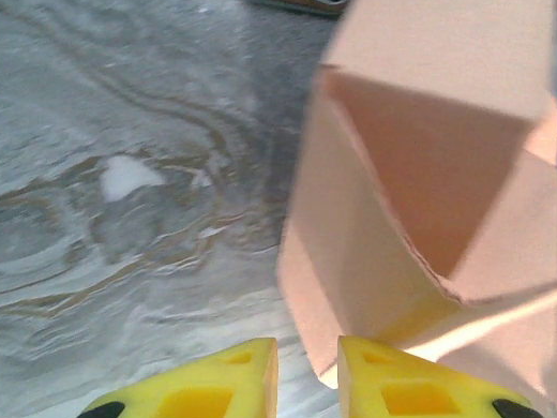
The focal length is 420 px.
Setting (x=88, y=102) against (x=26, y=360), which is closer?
(x=26, y=360)

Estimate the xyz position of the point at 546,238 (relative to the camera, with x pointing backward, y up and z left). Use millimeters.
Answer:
(-230, -17, -152)

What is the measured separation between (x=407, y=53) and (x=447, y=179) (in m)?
0.024

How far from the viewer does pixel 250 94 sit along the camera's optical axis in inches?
7.84

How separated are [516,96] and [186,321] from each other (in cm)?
12.1

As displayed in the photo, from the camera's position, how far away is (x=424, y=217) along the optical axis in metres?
0.084

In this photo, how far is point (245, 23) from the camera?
21.9 cm

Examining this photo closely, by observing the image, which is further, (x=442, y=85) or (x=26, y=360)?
(x=26, y=360)

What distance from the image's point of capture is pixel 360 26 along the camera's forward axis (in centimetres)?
7.8

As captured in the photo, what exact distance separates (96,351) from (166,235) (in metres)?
0.044

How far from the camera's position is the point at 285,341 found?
155 millimetres

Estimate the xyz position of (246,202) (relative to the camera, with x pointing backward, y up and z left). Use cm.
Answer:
(-17.4, 0.3, 1.3)

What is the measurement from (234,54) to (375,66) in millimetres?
149

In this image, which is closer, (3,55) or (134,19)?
(3,55)

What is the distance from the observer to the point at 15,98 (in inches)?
6.25

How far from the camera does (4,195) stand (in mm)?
143

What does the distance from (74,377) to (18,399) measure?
14mm

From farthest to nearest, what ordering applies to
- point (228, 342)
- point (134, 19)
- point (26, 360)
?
point (134, 19) → point (228, 342) → point (26, 360)

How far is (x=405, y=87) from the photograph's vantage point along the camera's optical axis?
7.0 cm

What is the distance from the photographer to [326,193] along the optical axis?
92 mm

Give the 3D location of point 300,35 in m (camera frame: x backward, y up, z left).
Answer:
(-0.229, 0.095, -0.012)

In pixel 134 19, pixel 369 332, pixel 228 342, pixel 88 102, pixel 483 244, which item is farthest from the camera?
pixel 483 244

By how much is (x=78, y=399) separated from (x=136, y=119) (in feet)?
0.339
